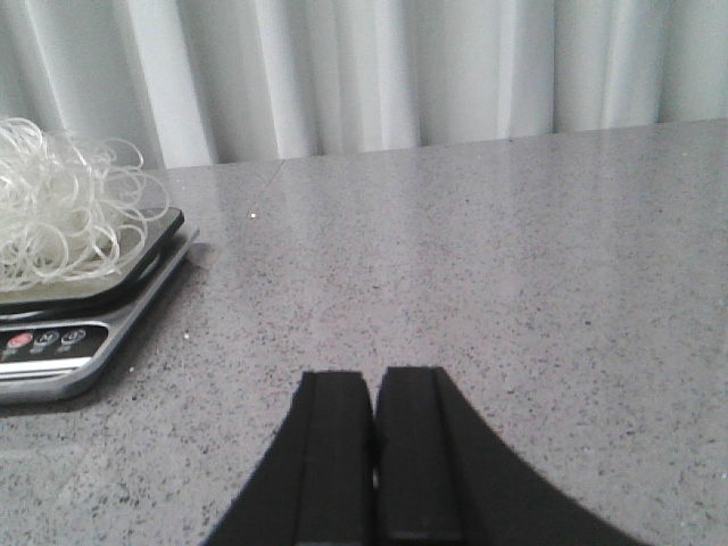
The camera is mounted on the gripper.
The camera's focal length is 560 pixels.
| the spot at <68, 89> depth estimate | 68.0 cm |
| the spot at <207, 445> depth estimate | 24.5 cm |
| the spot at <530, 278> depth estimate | 35.5 cm |
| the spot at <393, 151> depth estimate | 68.6 cm |
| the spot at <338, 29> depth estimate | 65.6 cm |
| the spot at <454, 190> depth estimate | 52.6 cm |
